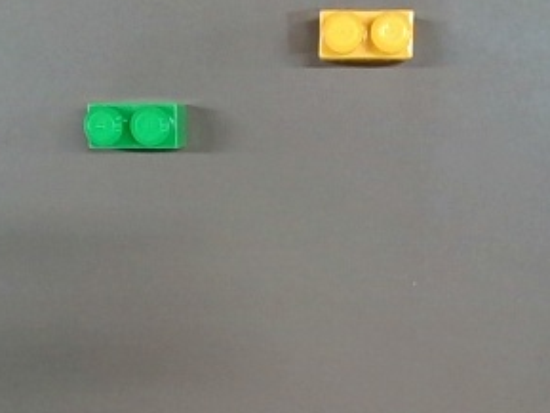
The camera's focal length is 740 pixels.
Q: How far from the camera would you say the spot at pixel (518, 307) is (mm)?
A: 549
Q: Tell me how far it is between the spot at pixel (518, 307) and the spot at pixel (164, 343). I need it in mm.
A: 270
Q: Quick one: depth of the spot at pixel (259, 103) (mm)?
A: 543
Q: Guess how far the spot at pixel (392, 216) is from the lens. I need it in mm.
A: 547
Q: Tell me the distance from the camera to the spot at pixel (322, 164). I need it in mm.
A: 545
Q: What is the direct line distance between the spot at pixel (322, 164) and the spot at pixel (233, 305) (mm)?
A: 126
